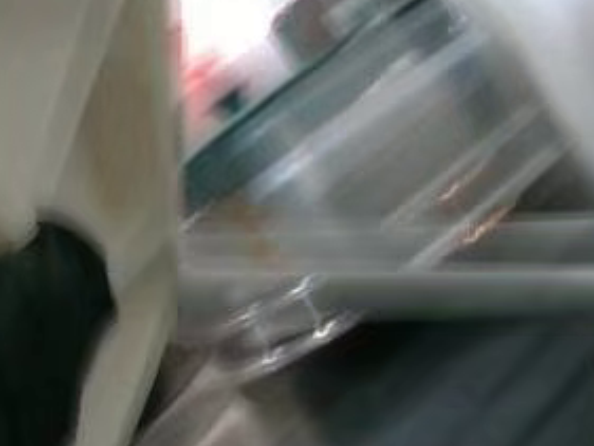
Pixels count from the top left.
* **pixel [559, 96] camera distance (cm):** 79.2
* **pixel [96, 309] camera range (cm):** 10.2
* **pixel [586, 197] distance to camera (cm):** 79.6
* **Euclidean distance pixel [559, 96] to pixel [586, 197] (cm):** 9.7
* **pixel [343, 100] z distance from camera (cm):** 72.8
* **depth of pixel [337, 110] (cm):** 72.3
* **Euclidean pixel [330, 165]–pixel [337, 110] (cm):** 4.7
